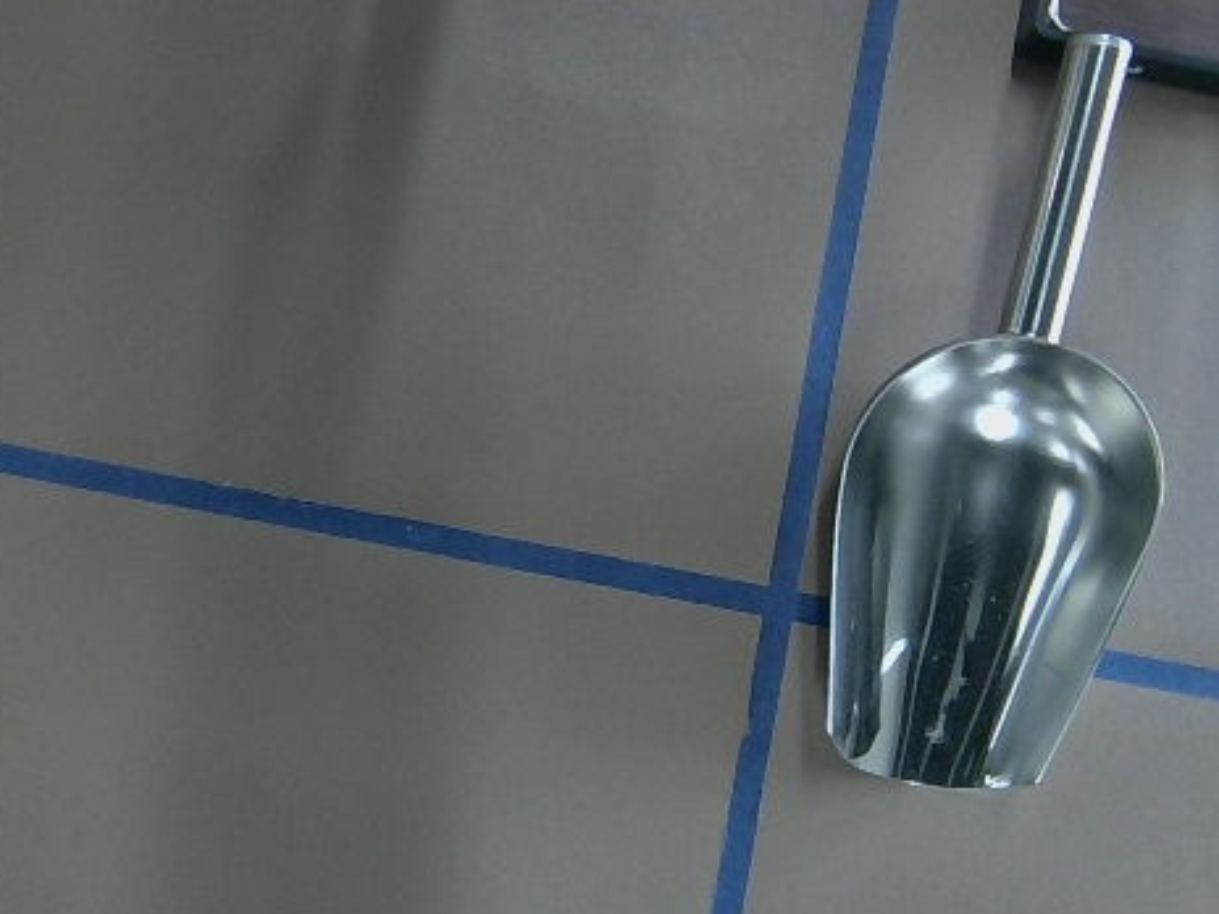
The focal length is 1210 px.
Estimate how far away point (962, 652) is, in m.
0.376
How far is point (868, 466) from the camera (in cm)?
37.5
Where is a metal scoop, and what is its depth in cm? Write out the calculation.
Pixel: (1002, 476)
Opposite edges: (898, 373), (1160, 460)
Size in pixels = √((1160 - 898)² + (460 - 373)²) = 276 px
Real size ≈ 8.2 cm
Depth = focal length × real size / size in pixels = 1210 × 8.2 / 276 = 35.9 cm
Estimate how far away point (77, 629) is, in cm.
40.0
